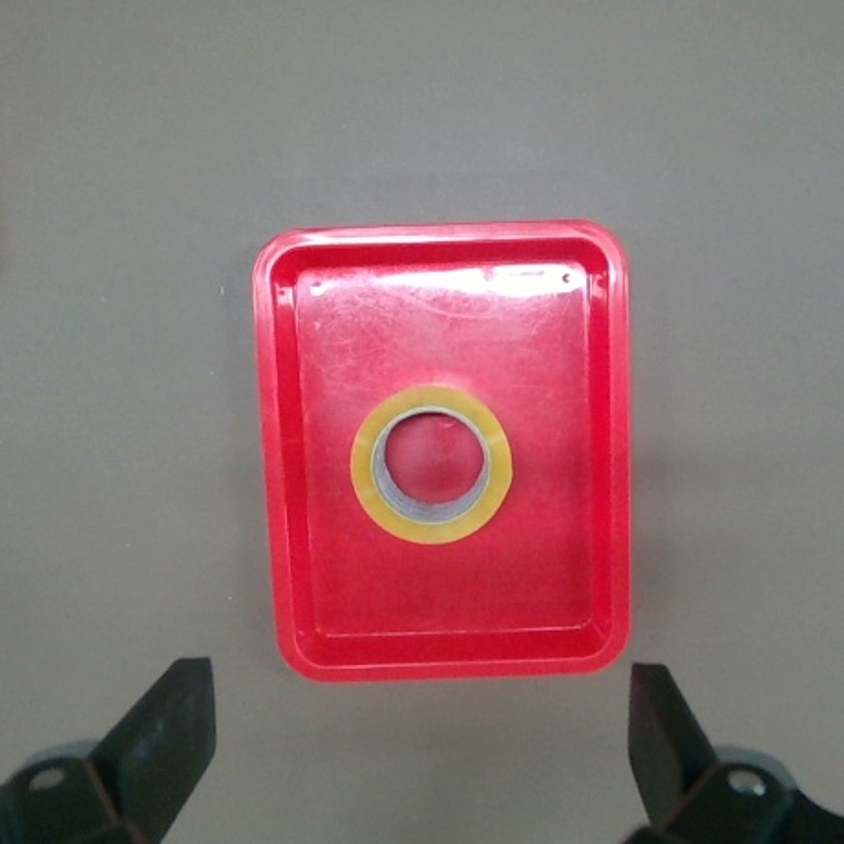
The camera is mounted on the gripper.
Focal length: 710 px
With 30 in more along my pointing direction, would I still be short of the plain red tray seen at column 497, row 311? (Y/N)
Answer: N.
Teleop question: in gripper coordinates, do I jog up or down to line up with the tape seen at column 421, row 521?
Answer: To aim directly at the tape seen at column 421, row 521, the end effector must shift, in its own frame, down.
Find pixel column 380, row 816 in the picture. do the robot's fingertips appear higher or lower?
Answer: In the picture, the robot's fingertips appear higher than pixel column 380, row 816.
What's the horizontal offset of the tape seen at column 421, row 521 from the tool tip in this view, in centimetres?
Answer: From here, 2.5 cm left.
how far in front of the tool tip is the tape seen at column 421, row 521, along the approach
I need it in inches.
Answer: That'd be 13.0 in.
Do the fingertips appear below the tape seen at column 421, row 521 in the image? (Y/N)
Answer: Y.
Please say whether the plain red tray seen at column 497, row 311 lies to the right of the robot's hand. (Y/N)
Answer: Y.
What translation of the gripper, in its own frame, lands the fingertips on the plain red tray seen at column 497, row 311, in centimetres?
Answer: Move the gripper 3.1 cm right, 10.0 cm up and 37.9 cm forward.
